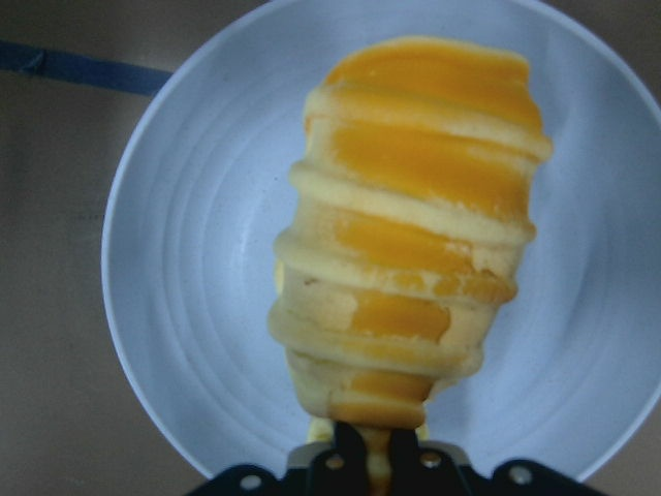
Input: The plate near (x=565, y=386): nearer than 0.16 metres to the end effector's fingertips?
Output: Yes.
